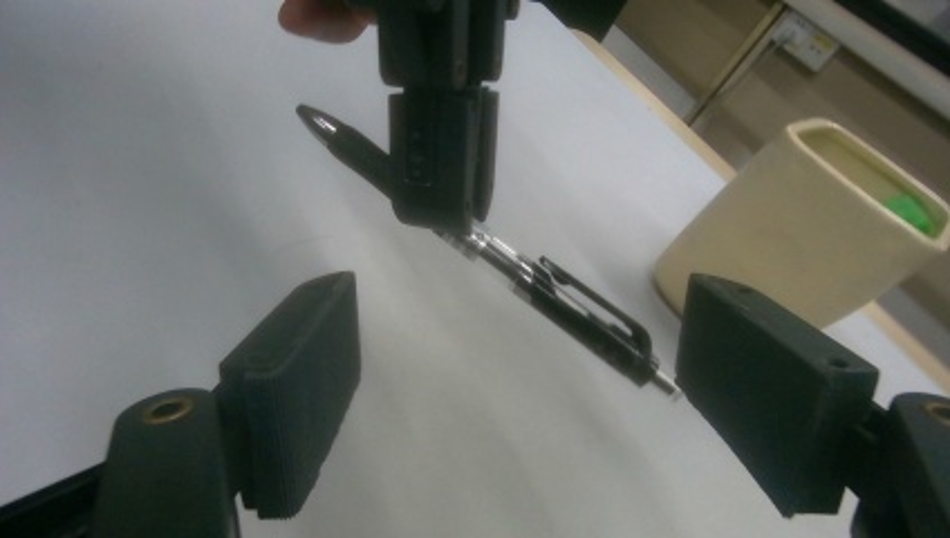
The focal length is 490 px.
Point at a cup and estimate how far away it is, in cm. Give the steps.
Pixel: (823, 227)
Edge pixels: (732, 179), (859, 306)
Span in the image = sqrt((859 - 732)^2 + (306 - 179)^2) = 180 px
Actual span ≈ 8.0 cm
Distance = focal length * actual span / span in the image = 490 * 8.0 / 180 = 21.8 cm
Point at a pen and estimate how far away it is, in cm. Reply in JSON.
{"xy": [615, 339], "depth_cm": 14.9}
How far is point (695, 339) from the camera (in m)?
0.095
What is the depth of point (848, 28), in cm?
119.9
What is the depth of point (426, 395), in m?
0.191
